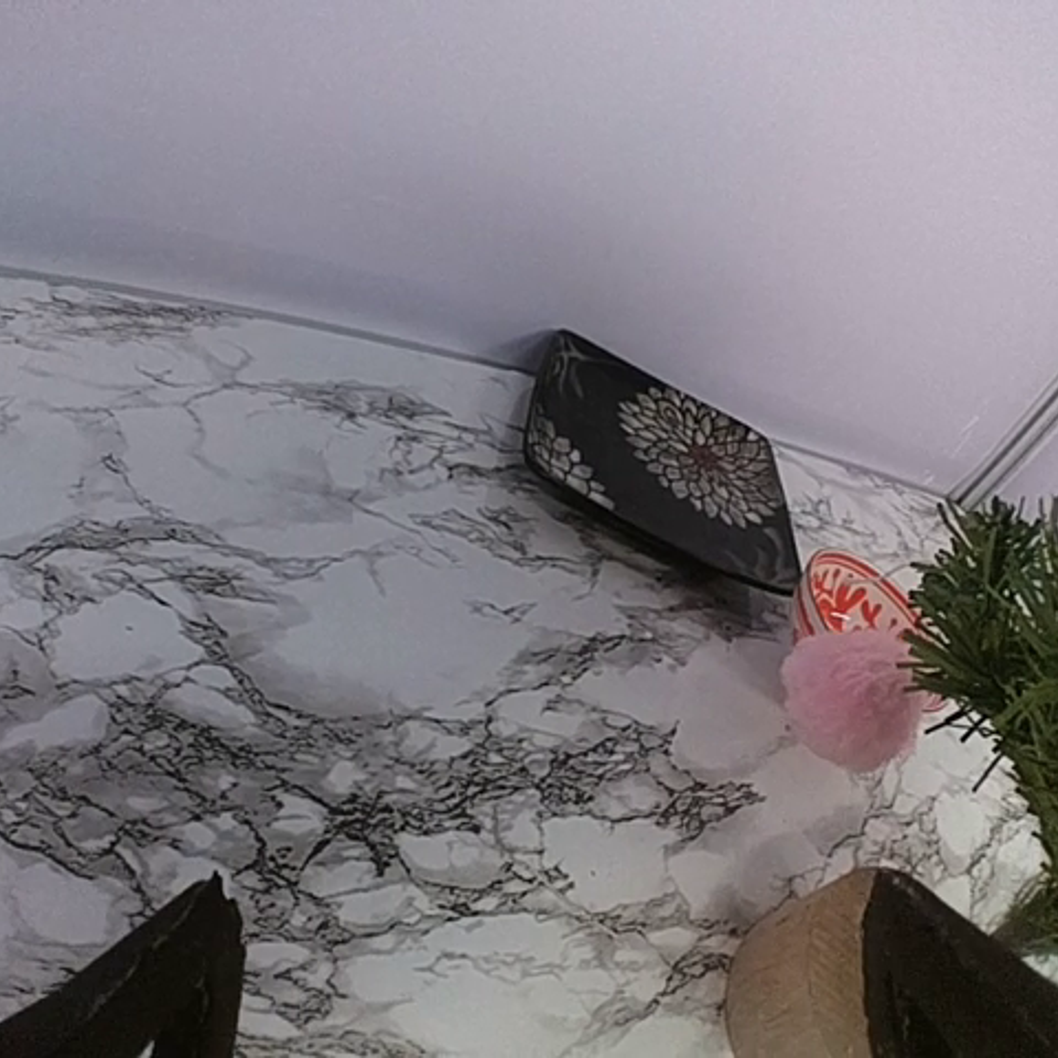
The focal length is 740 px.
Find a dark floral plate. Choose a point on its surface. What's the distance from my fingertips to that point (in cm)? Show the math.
Where the fingertips would meet: at (549, 930), depth ≈ 9.3 cm
Dark floral plate: at (664, 463), depth ≈ 49.9 cm
Ahead = object depth - fingertip depth = 49.9 - 9.3 = 40.6 cm
Right of the fingertips ≈ 8.2 cm
Down from the fingertips ≈ -10.7 cm
Distance = √(ahead² + right² + down²) = √(40.6² + 8.2² + (-10.7)²) = 42.8 cm
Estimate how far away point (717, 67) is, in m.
0.407
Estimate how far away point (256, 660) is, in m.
0.270
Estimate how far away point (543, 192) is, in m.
0.451
